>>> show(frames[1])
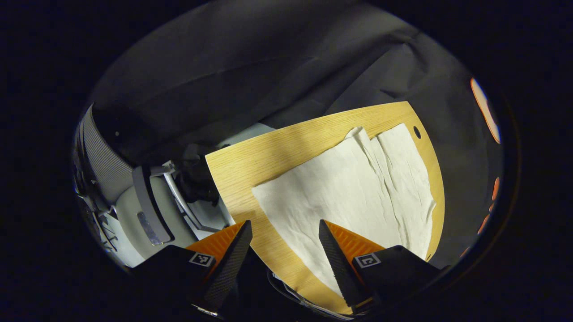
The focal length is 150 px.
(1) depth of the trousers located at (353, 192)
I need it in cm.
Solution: 22.7 centimetres
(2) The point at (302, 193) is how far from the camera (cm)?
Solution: 21.0 centimetres
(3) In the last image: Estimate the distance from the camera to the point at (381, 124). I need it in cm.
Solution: 30.7 centimetres
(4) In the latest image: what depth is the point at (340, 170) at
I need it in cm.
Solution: 23.3 centimetres
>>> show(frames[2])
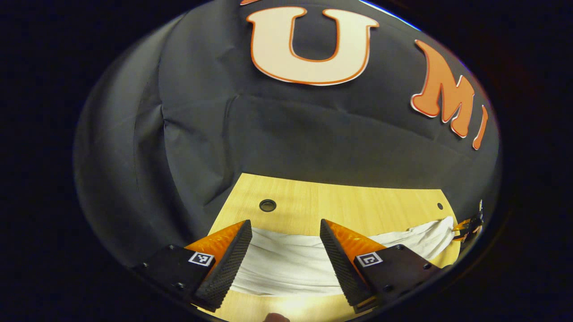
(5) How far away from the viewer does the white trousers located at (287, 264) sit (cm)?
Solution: 28.5 centimetres
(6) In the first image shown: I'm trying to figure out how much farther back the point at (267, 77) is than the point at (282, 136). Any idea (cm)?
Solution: 20.8 centimetres
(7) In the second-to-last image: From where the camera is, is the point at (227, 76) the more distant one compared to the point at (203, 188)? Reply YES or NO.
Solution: NO
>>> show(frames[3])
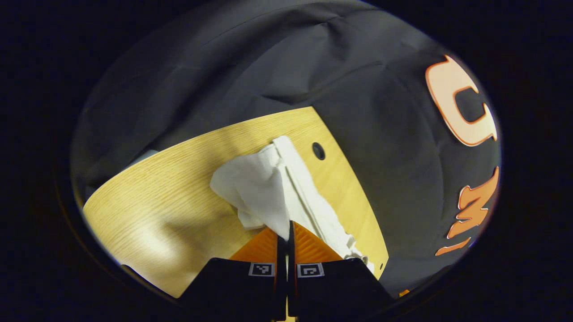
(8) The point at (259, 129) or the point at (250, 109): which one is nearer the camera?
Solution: the point at (259, 129)
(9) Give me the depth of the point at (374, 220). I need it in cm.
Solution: 48.3 centimetres
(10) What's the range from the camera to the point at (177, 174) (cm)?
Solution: 16.4 centimetres
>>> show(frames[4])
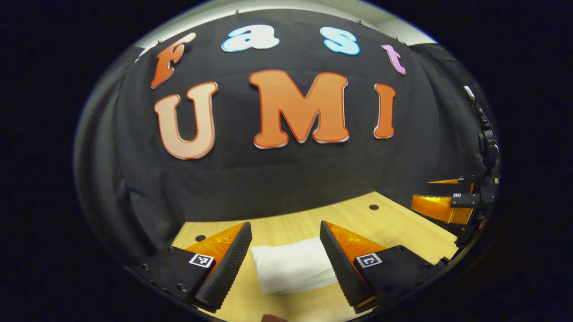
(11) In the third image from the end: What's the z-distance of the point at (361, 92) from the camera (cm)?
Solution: 27.3 centimetres
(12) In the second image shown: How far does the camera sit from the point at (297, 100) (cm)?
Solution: 34.0 centimetres
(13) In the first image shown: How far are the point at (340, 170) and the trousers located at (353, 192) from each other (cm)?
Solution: 5.2 centimetres
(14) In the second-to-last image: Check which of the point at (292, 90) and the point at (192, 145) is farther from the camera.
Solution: the point at (292, 90)
